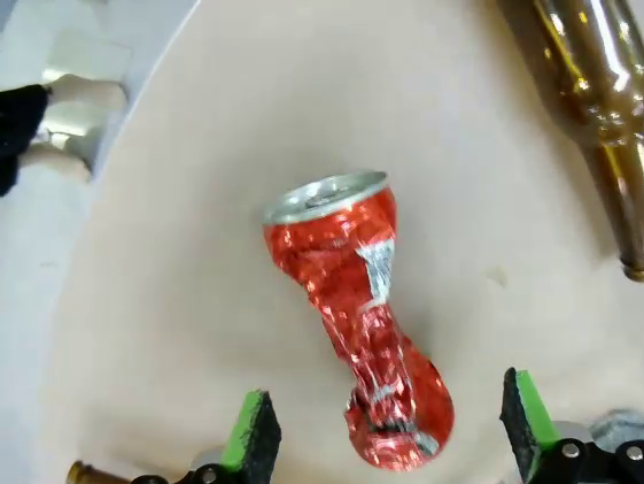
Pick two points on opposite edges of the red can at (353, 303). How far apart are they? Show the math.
Physical size ~ 12.9 cm
Endpoints: (318, 180), (402, 471)
Size in pixels = sqrt((402 - 318)**2 + (471 - 180)**2) = 303 px
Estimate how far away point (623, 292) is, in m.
0.209
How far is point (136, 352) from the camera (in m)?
0.196
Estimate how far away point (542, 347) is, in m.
0.215
